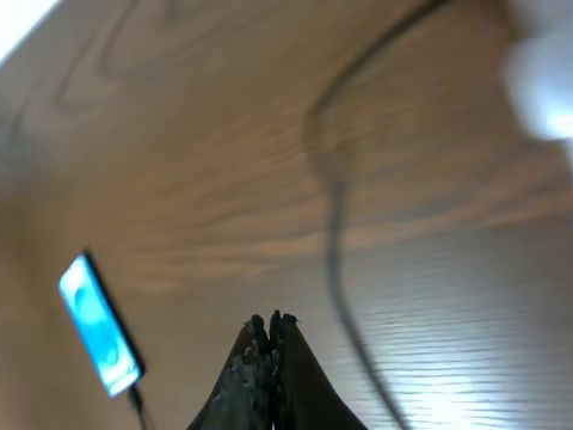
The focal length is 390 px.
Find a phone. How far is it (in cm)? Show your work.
Pixel: (105, 336)
Opposite edges: (71, 264), (128, 386)
Apparent span = sqrt((128 - 71)^2 + (386 - 264)^2) = 135 px
Real span: about 15.6 cm
Distance = focal length * real span / apparent span = 390 * 15.6 / 135 = 45.1 cm
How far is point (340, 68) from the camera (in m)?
0.273
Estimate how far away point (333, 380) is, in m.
0.298
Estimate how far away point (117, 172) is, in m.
0.413
